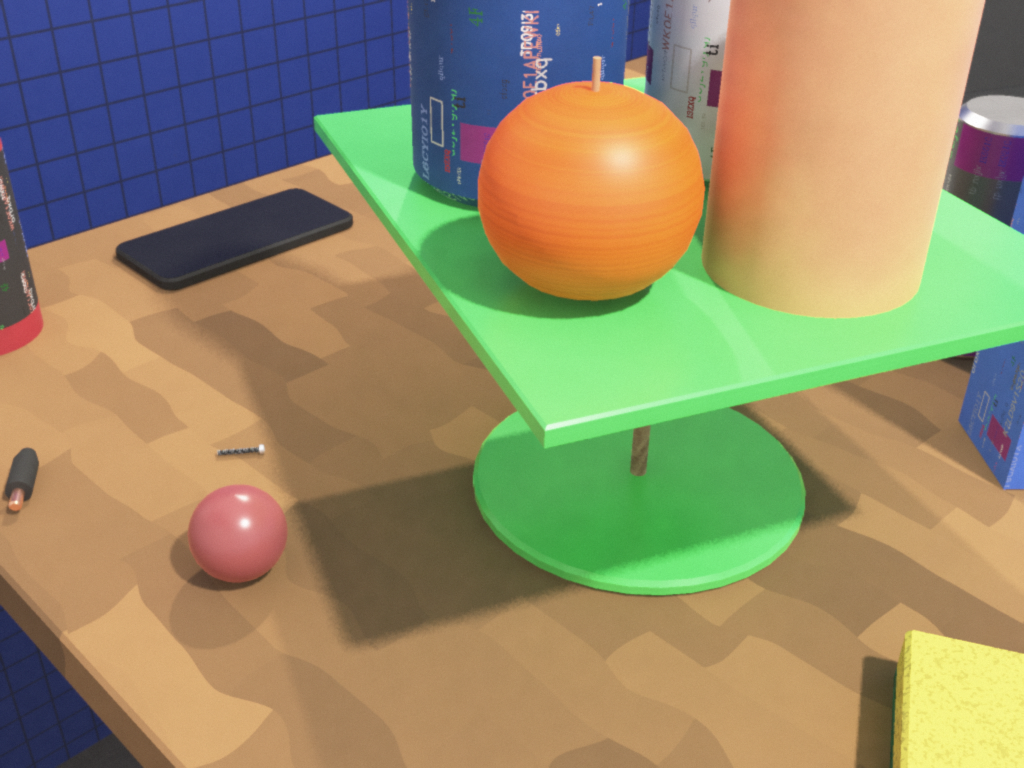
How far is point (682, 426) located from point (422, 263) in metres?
0.206

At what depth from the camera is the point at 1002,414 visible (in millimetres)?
537

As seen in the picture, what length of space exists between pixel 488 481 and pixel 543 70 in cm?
19.5

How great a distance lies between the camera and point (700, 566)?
47.8cm

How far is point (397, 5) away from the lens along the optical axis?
3.693 ft

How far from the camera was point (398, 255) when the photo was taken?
2.413 ft

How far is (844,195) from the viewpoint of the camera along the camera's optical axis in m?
0.351

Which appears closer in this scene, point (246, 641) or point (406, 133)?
point (246, 641)

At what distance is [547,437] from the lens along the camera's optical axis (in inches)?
12.66

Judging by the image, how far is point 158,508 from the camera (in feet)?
1.699

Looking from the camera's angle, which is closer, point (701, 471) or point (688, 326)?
point (688, 326)

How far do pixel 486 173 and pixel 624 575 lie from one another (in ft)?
0.626

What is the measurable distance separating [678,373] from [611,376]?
0.020m

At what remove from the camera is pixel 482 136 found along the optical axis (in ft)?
1.383

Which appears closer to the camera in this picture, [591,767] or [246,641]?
[591,767]

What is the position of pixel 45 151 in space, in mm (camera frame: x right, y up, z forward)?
(-376, 187, 931)

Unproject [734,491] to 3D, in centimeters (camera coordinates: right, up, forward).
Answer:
(10.0, -4.8, 52.1)
